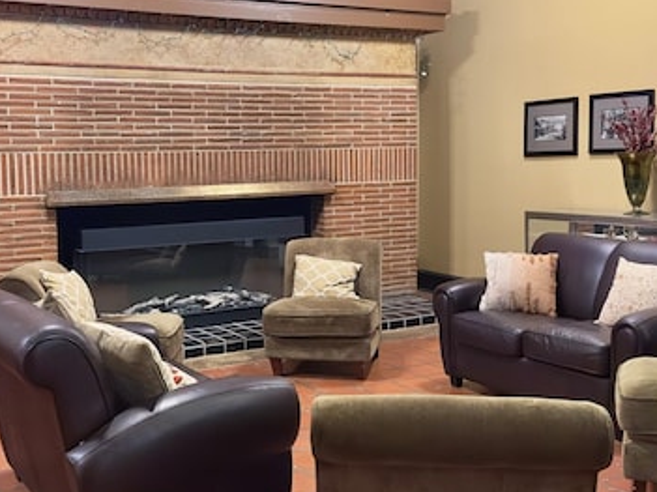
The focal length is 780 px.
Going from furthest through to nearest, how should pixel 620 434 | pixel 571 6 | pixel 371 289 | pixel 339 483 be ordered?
1. pixel 571 6
2. pixel 371 289
3. pixel 620 434
4. pixel 339 483

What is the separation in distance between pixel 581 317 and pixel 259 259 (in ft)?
8.65

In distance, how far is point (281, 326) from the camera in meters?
4.84

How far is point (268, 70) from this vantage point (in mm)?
5995

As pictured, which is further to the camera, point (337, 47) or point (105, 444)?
point (337, 47)

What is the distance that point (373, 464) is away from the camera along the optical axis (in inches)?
76.4

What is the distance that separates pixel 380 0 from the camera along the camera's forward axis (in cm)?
614

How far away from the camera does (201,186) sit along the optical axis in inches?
227

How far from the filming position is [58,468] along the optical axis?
2531 mm

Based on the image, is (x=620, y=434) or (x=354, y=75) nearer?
(x=620, y=434)

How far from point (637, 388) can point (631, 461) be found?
287mm

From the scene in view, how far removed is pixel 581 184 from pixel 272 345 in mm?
2945

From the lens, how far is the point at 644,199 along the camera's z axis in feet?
18.9

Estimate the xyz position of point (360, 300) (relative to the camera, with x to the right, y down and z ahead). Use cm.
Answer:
(20, 34, 503)

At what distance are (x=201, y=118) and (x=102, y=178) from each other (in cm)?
88

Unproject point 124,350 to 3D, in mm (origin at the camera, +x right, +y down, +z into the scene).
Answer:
(-670, 343, 2535)

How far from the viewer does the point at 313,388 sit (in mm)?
4718

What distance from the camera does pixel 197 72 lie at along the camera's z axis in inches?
224

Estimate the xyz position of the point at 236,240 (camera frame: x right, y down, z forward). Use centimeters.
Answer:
(-72, -5, 608)

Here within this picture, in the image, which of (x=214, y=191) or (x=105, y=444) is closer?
(x=105, y=444)

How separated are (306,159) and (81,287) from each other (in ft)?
8.52

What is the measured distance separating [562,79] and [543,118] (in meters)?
0.35

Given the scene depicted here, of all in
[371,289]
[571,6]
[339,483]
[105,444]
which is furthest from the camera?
[571,6]
